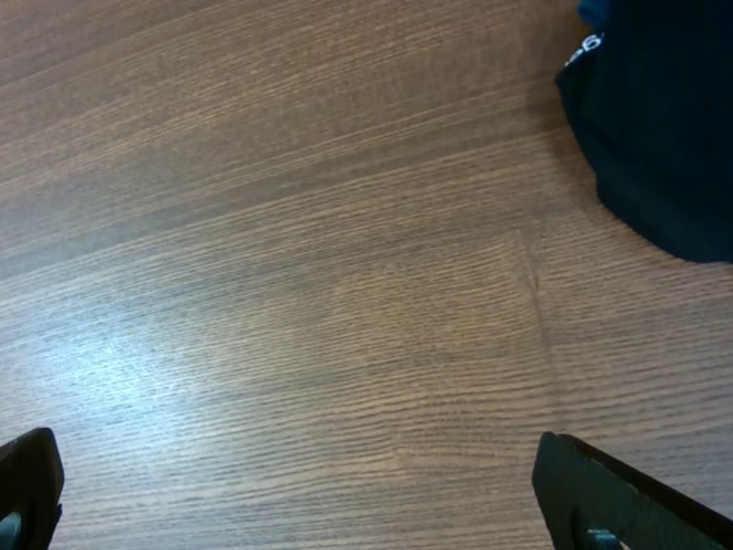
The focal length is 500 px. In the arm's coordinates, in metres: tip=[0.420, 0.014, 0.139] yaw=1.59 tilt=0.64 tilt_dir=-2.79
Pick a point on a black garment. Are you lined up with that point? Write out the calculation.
Black garment: at (681, 93)
Spot straight below the gripper: (382, 397)
Gap right in the image ≈ 0.126 m
Gap up in the image ≈ 0.126 m
Image right, in the arm's axes = (cos(yaw), sin(yaw)) = (cos(1.59), sin(1.59)) = (-0.019, 1.000)
Image up, in the arm's axes = (-sin(yaw), cos(yaw)) = (-1.000, -0.019)
Move = gap right × image right + gap up × image up = 0.126 × (-0.019, 1.000) + 0.126 × (-1.000, -0.019) = (-0.128, 0.124) m
Target = tip + move = (0.420, 0.014) + (-0.128, 0.124) = (0.292, 0.138) m
Distance to move = √((-0.128)² + 0.124²) = 0.178 m
Lined up (within 0.02 m)? 0.178 ≥ 0.02, so no
